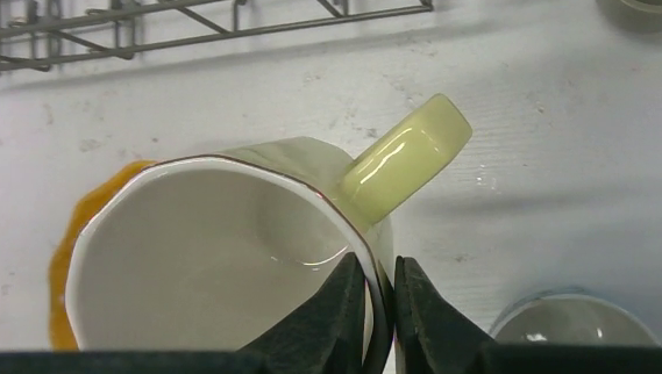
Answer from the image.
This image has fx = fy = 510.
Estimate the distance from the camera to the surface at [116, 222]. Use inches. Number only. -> 5.3
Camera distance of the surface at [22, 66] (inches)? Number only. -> 18.2
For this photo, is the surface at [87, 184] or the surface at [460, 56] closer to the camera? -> surface at [460, 56]
